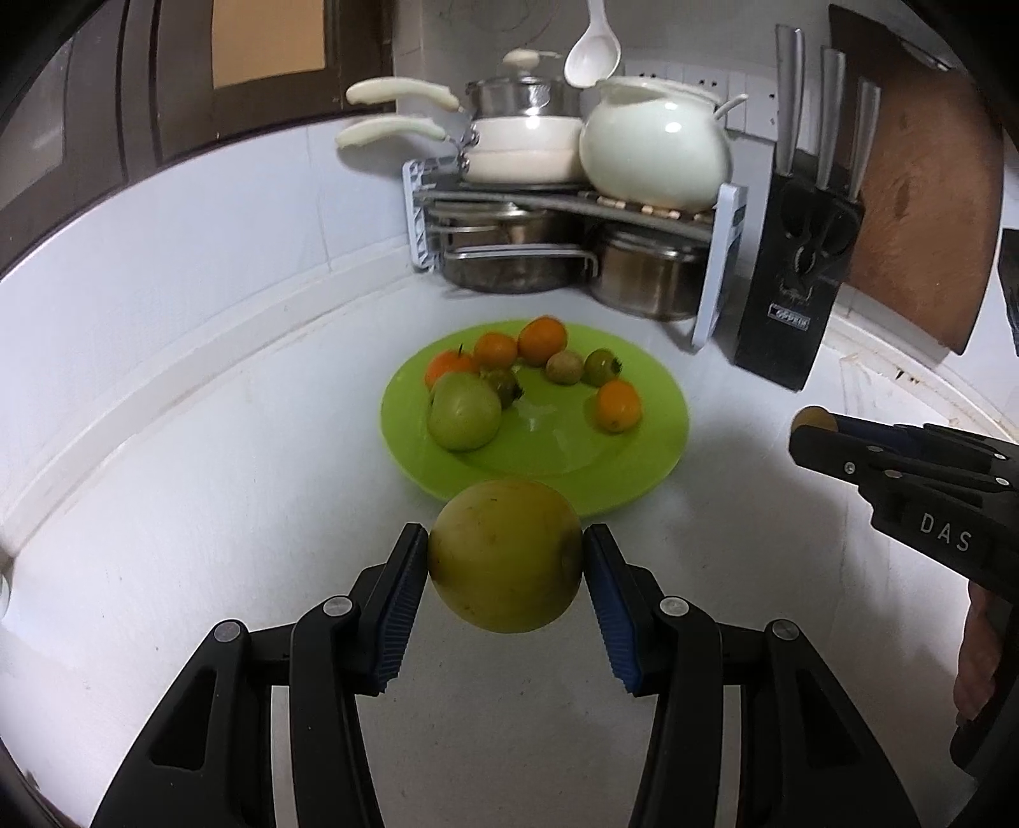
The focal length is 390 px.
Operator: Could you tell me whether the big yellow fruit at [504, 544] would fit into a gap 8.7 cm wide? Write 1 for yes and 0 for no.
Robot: 1
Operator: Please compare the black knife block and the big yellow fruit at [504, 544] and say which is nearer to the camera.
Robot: The big yellow fruit
